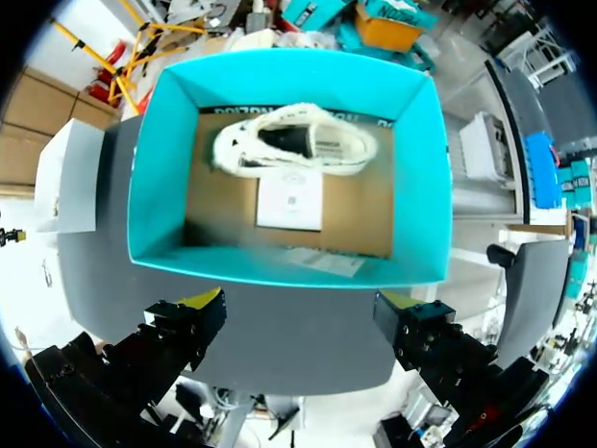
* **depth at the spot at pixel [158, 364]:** 4.4 centimeters.
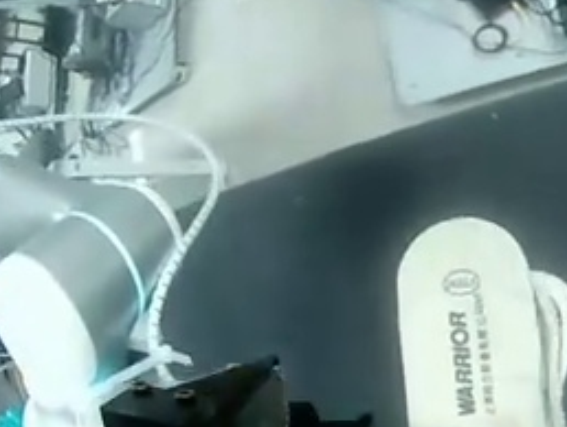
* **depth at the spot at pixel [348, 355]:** 48.0 centimeters.
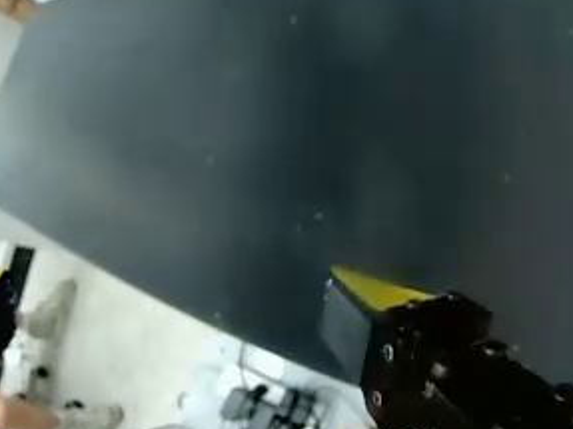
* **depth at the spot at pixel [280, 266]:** 33.2 centimeters.
